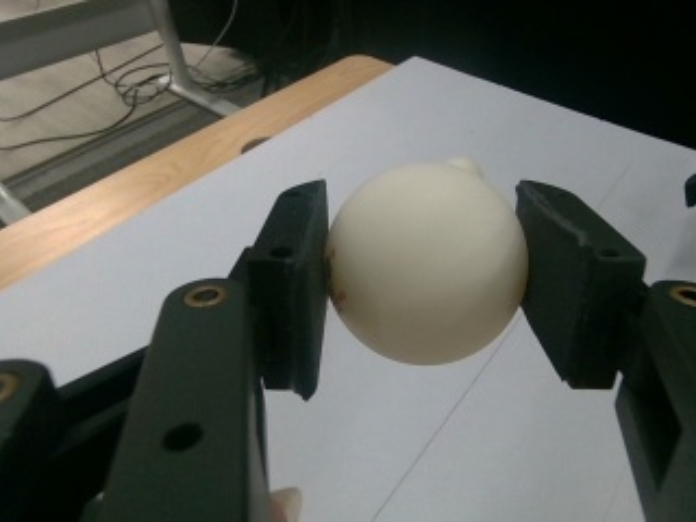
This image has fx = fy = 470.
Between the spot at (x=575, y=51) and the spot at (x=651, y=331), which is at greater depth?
the spot at (x=575, y=51)

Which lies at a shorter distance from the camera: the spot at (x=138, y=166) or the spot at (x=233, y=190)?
the spot at (x=233, y=190)

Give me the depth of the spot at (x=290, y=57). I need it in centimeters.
approx. 189.4 centimetres

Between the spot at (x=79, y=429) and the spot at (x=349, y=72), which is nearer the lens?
the spot at (x=79, y=429)

